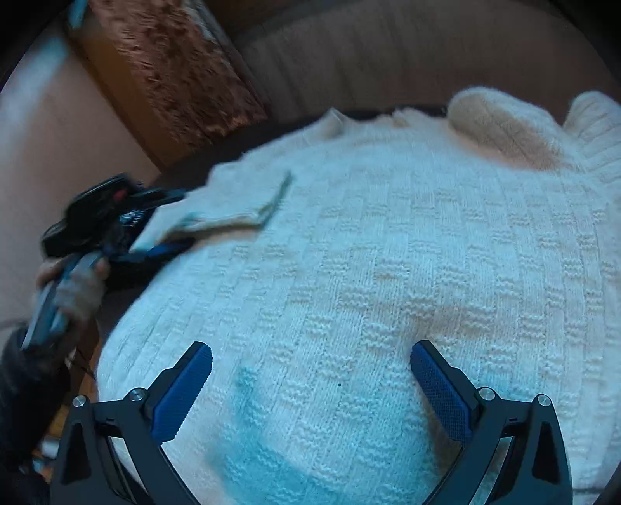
| estimated depth of point (453, 252) (m) | 0.12 |
| estimated depth of point (383, 382) (m) | 0.10 |
| estimated depth of point (302, 240) (m) | 0.18 |
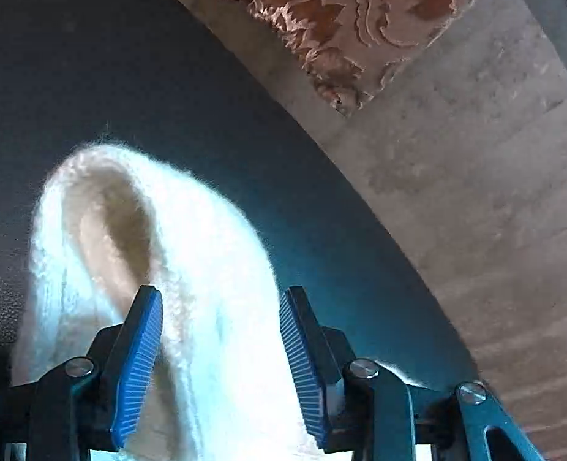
| estimated depth of point (9, 92) (m) | 0.18 |
| estimated depth of point (297, 180) (m) | 0.31 |
| estimated depth of point (465, 165) (m) | 0.48 |
